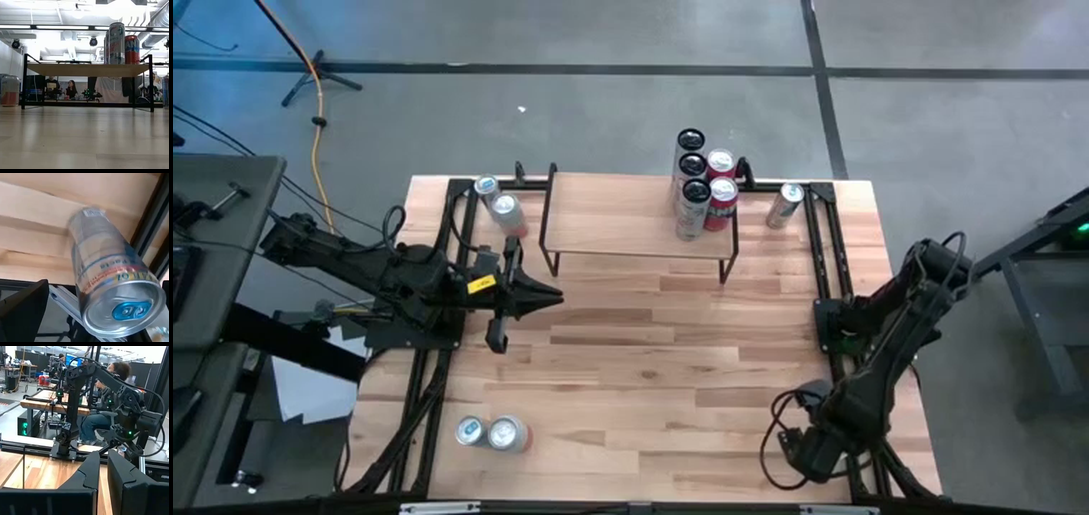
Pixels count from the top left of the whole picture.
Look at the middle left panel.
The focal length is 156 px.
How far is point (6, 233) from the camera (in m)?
0.186
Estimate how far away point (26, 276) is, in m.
0.227
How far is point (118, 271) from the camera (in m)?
0.093
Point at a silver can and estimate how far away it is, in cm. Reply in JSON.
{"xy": [113, 280], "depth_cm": 8.8}
